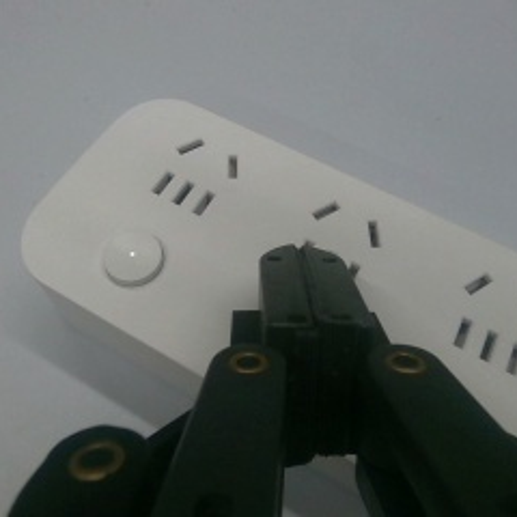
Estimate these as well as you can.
Q: Planning a pinch grasp on the round button: how wide is it?
A: 1.5 cm
Q: Can you tell how far the power strip is from the camera?
A: 12.4 cm
Q: How far away from the viewer does the round button sit?
A: 11.4 cm
